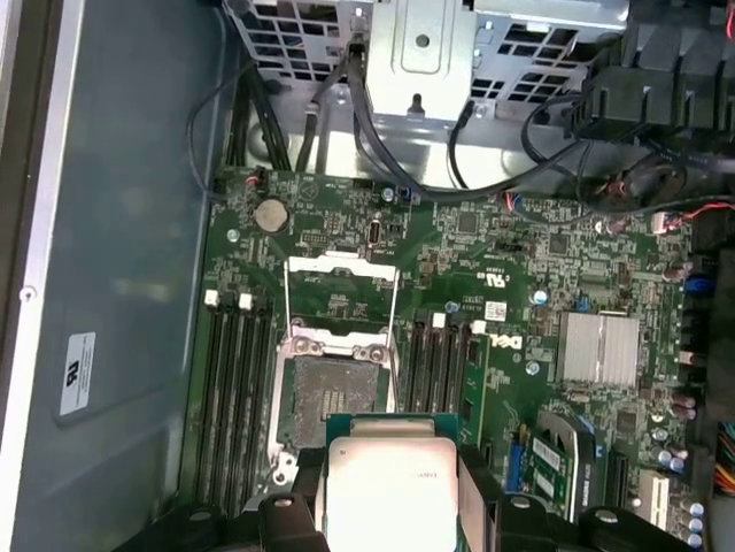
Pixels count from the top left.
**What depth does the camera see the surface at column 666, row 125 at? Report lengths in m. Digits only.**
0.214

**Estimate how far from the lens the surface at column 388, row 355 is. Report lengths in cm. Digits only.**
28.0

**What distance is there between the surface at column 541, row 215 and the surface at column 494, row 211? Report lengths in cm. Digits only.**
3.0

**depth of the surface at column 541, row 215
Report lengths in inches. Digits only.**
11.3

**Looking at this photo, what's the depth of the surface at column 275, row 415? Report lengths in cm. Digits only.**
28.0

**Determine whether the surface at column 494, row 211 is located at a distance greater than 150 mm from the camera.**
Yes.

